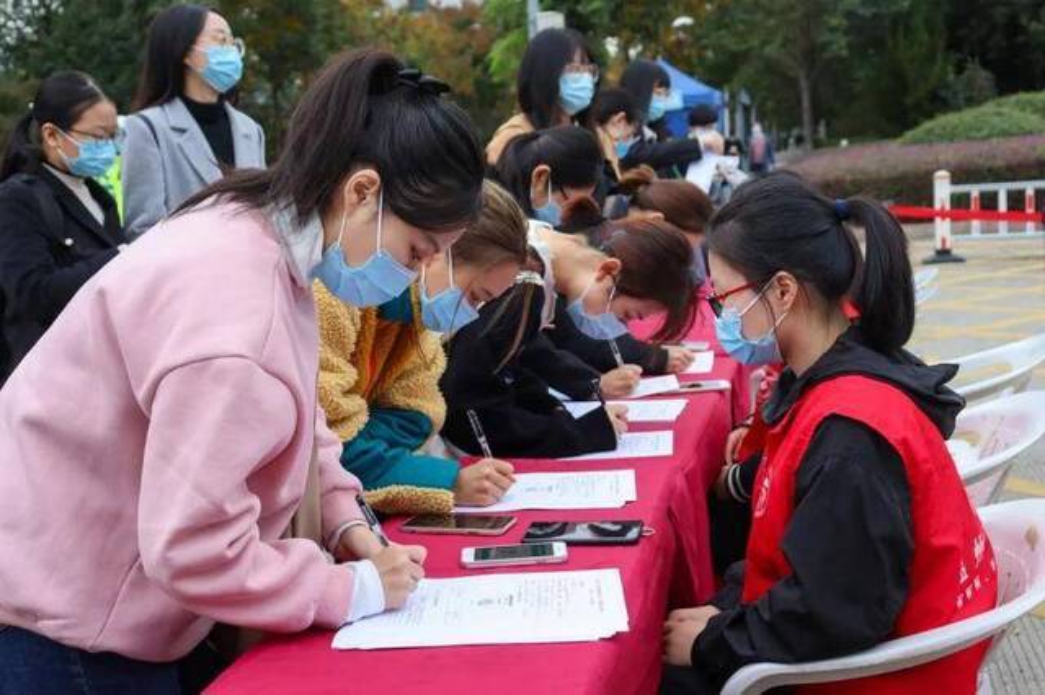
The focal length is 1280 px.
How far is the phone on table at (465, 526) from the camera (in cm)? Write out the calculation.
Edge pixels: (403, 522), (513, 525)
True size ~ 19.2 cm
Size in pixels = sqrt((513 - 403)**2 + (525 - 522)**2) = 110 px
Distance from the camera = focal length * true size / size in pixels = 1280 * 19.2 / 110 = 223.4 cm
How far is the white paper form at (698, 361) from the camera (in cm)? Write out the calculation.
Edge pixels: (685, 369), (713, 369)
True size ~ 8.9 cm
Size in pixels = 713 - 685 = 28 px
Distance from the camera = focal length * true size / size in pixels = 1280 * 8.9 / 28 = 406.9 cm
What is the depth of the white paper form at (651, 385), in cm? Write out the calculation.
Edge pixels: (630, 395), (680, 386)
True size ~ 15.1 cm
Size in pixels = sqrt((680 - 630)**2 + (395 - 386)**2) = 51 px
Distance from the camera = focal length * true size / size in pixels = 1280 * 15.1 / 51 = 379.0 cm
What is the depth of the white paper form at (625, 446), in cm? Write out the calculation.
Edge pixels: (565, 459), (672, 454)
True size ~ 24.3 cm
Size in pixels = sqrt((672 - 565)**2 + (459 - 454)**2) = 107 px
Distance from the camera = focal length * true size / size in pixels = 1280 * 24.3 / 107 = 290.7 cm
